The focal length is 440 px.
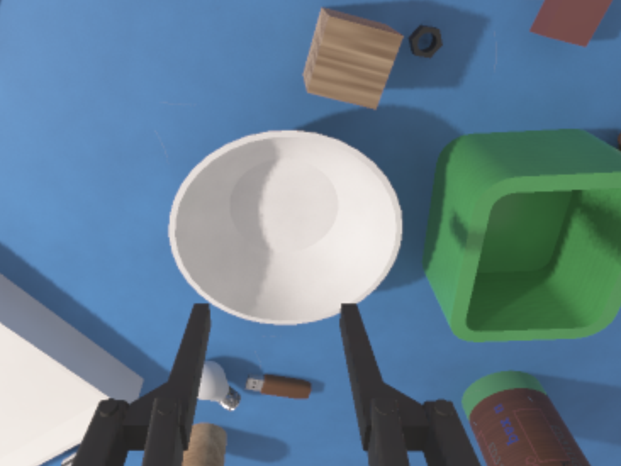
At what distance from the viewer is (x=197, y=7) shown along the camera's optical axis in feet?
0.633

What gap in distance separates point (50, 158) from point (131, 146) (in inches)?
1.81

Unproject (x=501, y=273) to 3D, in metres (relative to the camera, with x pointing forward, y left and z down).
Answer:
(0.288, -0.117, 0.024)

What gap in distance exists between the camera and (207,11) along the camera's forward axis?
19.4 centimetres

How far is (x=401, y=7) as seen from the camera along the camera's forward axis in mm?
201

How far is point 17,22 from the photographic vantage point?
18.9cm

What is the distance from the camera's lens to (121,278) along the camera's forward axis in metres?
0.275

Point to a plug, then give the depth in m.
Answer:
[279,385], 0.328 m

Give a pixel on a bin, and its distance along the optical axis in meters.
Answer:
[537,236], 0.276 meters

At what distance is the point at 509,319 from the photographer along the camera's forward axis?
25.5 cm

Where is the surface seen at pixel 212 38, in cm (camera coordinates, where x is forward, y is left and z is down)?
(20.1, 4.6, -9.2)

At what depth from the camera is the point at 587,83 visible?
22.9 cm

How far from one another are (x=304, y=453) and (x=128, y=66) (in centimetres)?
33.8

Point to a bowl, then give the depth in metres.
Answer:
(285,227), 0.258 metres

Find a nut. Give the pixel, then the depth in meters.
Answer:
(433, 44), 0.208 meters

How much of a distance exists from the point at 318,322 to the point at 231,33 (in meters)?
0.193

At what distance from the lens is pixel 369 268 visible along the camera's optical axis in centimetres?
24.9

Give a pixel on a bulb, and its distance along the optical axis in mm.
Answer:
[218,387], 305 mm

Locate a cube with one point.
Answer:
(350, 58)
